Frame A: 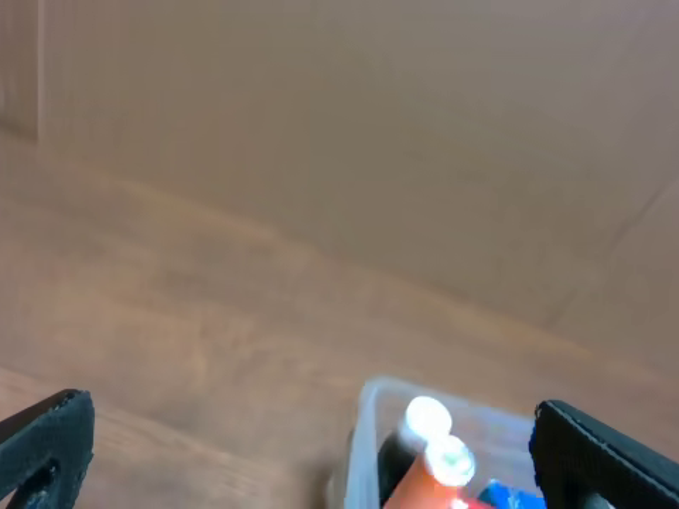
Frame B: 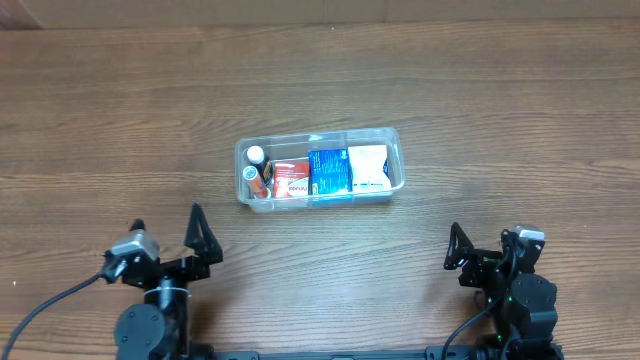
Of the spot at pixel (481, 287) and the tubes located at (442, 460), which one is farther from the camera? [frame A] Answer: spot at pixel (481, 287)
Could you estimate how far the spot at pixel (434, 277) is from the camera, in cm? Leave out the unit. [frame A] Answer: 69.8
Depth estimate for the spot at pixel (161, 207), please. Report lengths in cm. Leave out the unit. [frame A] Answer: 62.5
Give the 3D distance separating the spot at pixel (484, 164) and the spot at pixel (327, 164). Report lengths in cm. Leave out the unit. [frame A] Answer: 20.6
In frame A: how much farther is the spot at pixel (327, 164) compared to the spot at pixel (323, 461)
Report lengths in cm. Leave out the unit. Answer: 24.8
